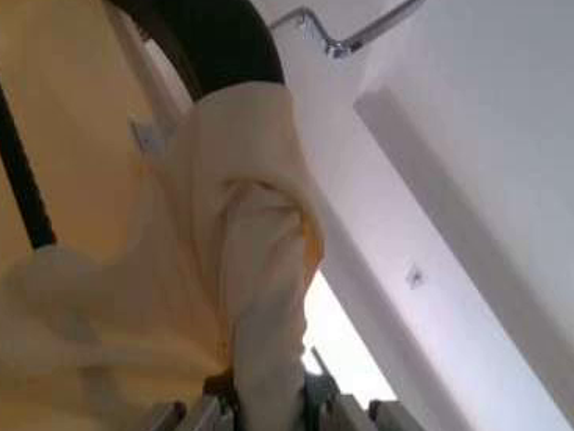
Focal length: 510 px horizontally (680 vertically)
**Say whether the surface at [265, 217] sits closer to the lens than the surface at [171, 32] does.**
Yep.

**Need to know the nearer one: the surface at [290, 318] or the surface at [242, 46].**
The surface at [290, 318].

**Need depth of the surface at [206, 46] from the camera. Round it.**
About 21 cm.

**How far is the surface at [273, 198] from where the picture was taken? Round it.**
About 19 cm.

